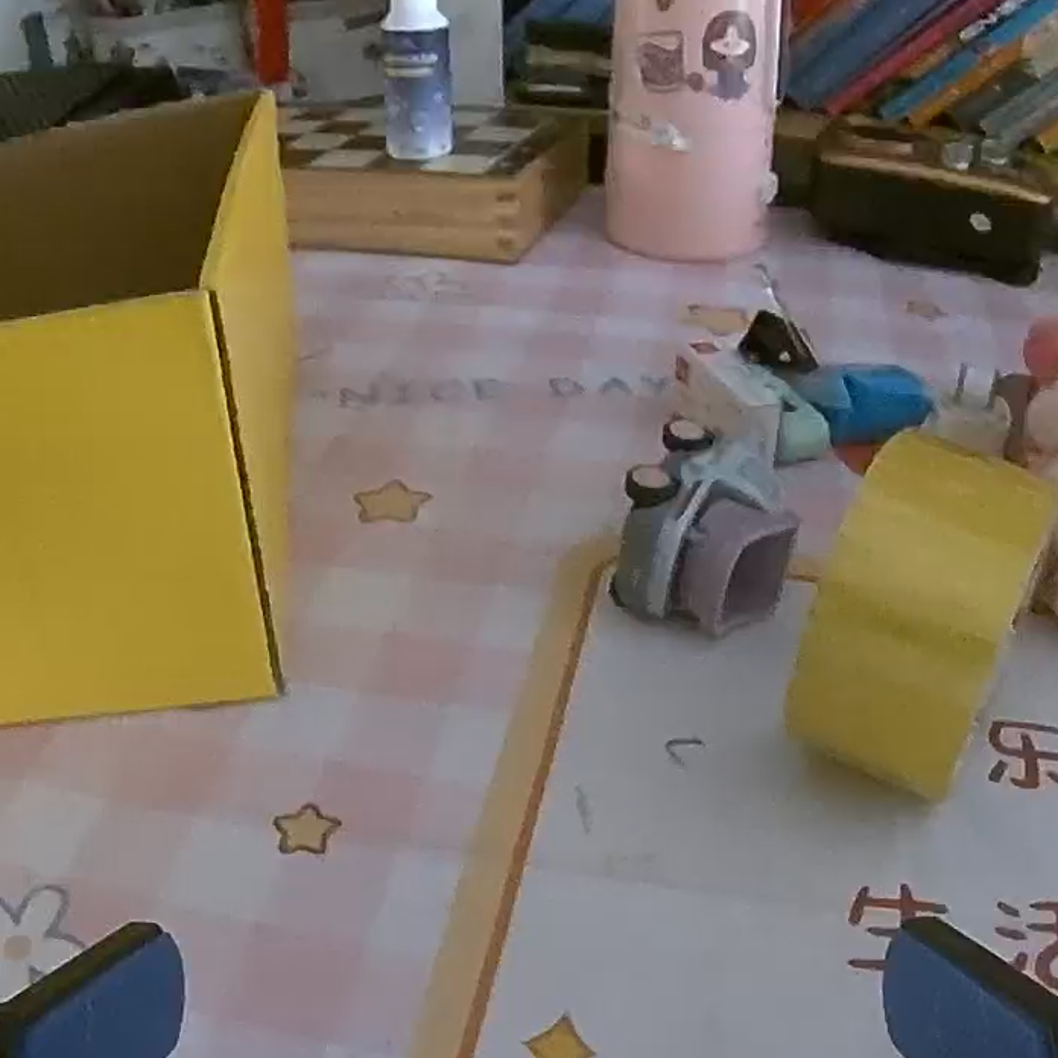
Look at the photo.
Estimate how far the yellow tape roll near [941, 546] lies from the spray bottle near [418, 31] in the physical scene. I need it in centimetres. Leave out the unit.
41

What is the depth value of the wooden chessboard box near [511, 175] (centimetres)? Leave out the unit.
52

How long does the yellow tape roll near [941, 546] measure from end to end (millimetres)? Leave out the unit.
76

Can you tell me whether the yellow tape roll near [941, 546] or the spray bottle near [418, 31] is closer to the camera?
yellow tape roll

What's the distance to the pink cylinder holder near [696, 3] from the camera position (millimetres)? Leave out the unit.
462

